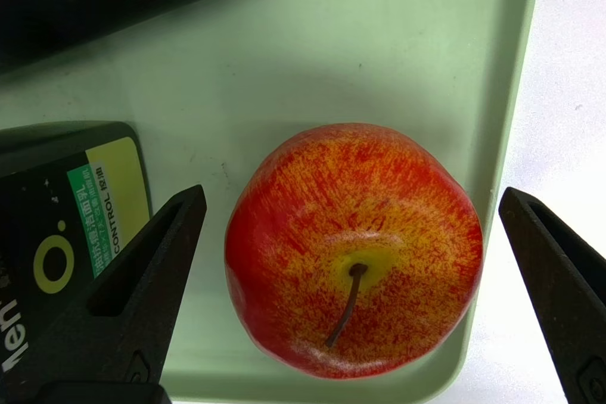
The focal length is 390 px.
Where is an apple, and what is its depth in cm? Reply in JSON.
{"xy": [353, 240], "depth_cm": 9.8}
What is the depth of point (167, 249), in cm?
9.1
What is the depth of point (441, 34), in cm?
14.3
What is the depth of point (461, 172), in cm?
16.0
